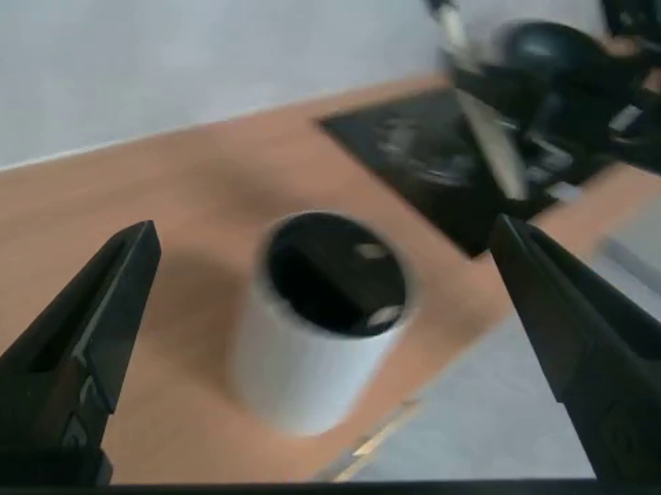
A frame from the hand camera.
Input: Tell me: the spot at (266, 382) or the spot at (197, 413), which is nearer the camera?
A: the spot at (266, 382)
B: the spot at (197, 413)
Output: A: the spot at (266, 382)
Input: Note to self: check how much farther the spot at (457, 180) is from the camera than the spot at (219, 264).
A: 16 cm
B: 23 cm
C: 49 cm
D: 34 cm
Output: D: 34 cm
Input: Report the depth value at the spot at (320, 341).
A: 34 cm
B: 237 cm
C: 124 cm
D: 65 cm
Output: A: 34 cm
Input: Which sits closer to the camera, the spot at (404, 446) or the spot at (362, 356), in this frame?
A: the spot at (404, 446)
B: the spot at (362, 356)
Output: B: the spot at (362, 356)
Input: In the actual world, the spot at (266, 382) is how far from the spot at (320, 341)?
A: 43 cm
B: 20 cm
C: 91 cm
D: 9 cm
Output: D: 9 cm
